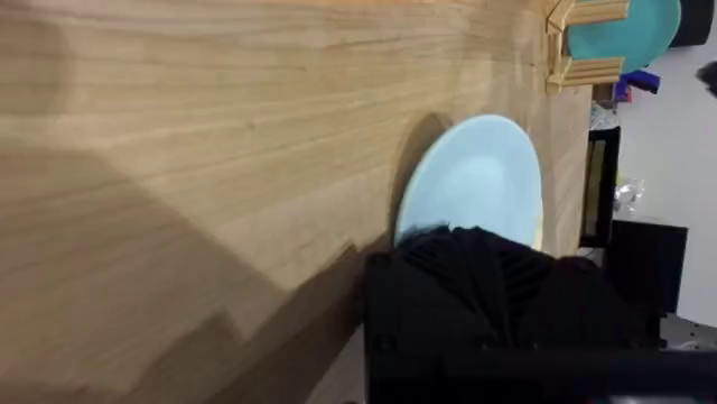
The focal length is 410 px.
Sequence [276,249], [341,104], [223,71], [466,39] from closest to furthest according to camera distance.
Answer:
[223,71]
[276,249]
[341,104]
[466,39]

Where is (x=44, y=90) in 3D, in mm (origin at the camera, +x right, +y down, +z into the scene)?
(-55, -20, 72)

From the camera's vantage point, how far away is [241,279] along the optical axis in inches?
4.51

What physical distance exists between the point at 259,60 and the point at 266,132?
0.020 meters

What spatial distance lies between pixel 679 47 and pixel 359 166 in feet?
8.297

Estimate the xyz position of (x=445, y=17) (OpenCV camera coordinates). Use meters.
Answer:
(0.048, -0.100, 0.216)

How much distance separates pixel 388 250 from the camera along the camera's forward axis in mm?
192

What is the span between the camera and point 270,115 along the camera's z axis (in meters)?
0.118

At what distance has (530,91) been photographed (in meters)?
0.407

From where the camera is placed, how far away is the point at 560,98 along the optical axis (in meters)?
0.584

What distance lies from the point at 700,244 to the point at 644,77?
2.849 ft

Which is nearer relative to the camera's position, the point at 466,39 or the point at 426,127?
the point at 426,127

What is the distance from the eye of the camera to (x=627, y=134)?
215.1 centimetres

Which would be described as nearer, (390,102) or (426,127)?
(390,102)

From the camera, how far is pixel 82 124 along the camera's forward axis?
0.255ft

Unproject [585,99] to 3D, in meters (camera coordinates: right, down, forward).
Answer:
(0.497, -0.230, 0.882)

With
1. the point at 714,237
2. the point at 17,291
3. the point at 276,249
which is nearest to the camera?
the point at 17,291

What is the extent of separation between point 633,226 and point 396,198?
241.6cm

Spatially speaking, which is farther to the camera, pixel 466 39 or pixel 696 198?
pixel 696 198

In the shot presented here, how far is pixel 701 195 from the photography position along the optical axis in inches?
78.86

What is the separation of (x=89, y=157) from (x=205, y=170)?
0.027 metres

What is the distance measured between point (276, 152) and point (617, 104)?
2.504 m

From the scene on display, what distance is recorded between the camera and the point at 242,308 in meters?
0.116
